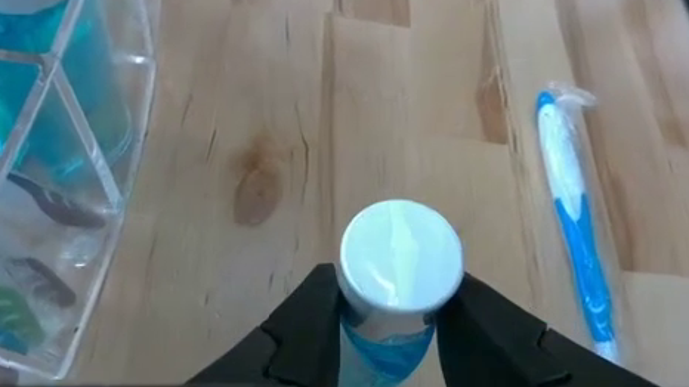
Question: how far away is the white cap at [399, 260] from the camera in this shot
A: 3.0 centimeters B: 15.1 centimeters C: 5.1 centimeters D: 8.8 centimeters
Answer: D

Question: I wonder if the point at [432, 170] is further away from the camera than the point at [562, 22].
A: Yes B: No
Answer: B

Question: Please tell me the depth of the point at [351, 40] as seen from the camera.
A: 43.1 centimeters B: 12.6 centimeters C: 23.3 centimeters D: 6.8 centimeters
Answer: C

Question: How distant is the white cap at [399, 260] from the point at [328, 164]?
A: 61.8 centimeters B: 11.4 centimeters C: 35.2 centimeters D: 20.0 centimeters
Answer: B

